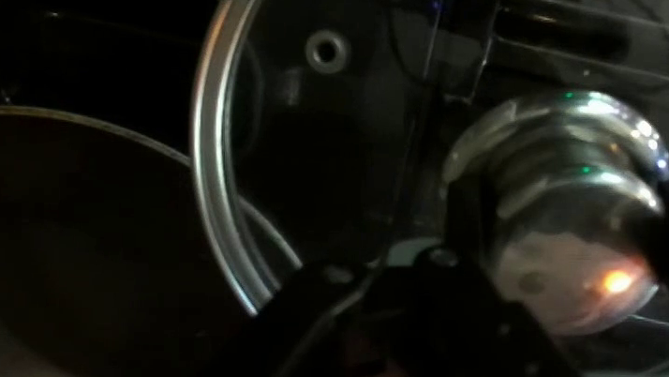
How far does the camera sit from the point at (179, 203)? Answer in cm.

30.8 centimeters

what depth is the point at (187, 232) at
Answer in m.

0.315 meters

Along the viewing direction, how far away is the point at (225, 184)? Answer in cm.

19.7 centimeters

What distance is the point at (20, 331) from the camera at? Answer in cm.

35.4 centimeters

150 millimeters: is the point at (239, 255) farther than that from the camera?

yes

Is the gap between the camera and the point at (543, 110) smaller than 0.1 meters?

no

